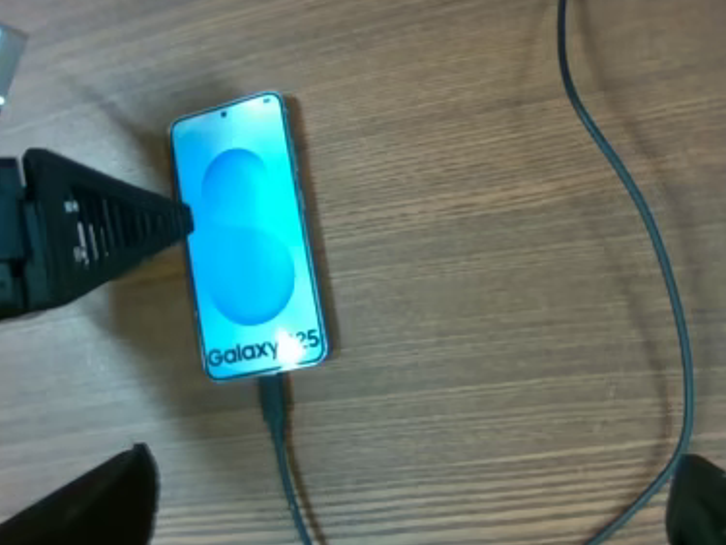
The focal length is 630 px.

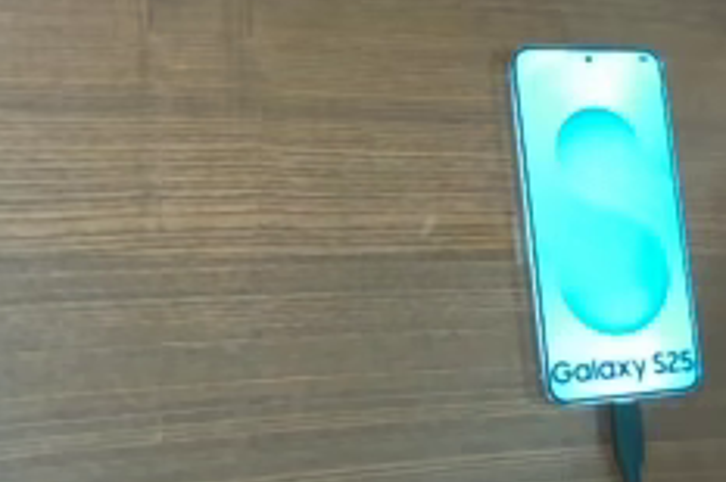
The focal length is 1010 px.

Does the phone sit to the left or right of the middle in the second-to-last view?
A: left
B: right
A
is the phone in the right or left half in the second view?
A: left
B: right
B
